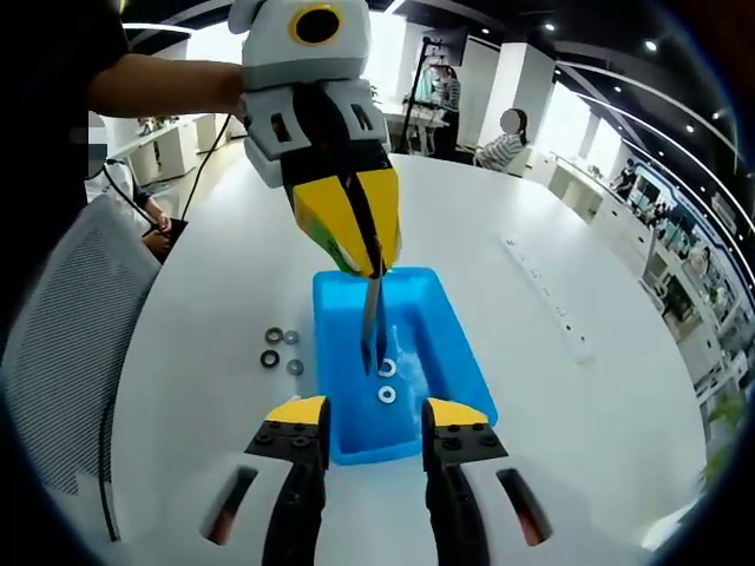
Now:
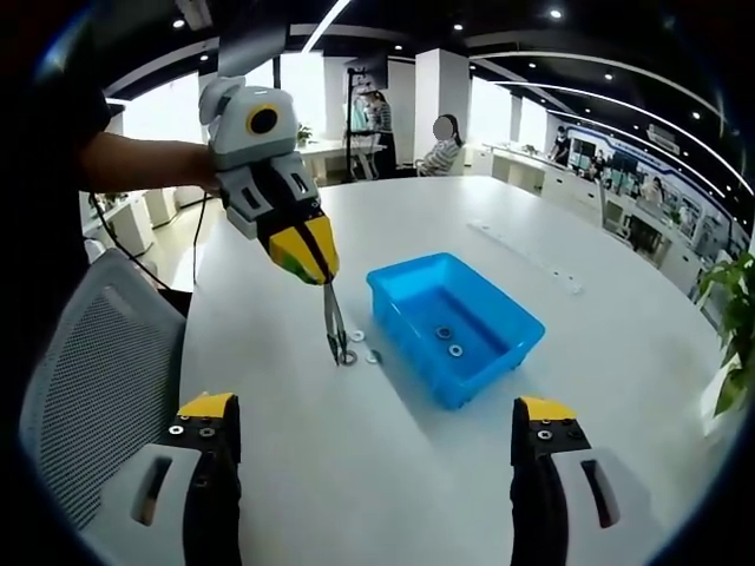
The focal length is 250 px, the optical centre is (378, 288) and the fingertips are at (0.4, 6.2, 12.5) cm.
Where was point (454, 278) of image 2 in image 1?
[429, 304]
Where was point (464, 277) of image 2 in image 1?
[438, 306]
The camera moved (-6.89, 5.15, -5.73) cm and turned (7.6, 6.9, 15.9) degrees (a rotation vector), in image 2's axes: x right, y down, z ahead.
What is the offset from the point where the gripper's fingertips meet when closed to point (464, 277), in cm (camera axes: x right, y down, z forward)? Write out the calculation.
Same point in image 1: (438, 306)
Lens distortion: small
Without the rotation = (438, 306) rotated by (-7.6, -6.9, -15.9) degrees = (415, 326)
Parallax in x = 415 - 464 = -49 px
Pixels from centre = 415 - 378 = 37 px
Depth = (focal length · move right - pixels from centre · move ahead) / parallax = (250 · (-6.89) - 37 · (-5.73)) / (-49) = (-1722.5 - (-212.01)) / (-49) = -1510.49 / (-49) = 30.8 cm
Right of the camera ≈ 11.0 cm
Down from the camera ≈ -1.4 cm
From the fingertips = (right, down, depth) - fingertips = (11.0, -1.4, 30.8) - (0.4, 6.2, 12.5) = (10.6, -7.6, 18.3) cm
Would the fingertips close on that exact spot? no
